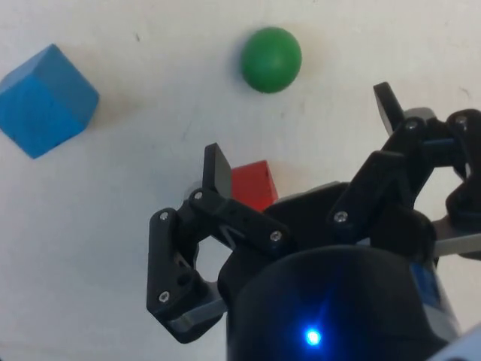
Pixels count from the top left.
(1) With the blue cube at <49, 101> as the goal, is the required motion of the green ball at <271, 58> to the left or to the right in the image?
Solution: left
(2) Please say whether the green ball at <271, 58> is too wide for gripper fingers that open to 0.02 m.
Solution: Yes
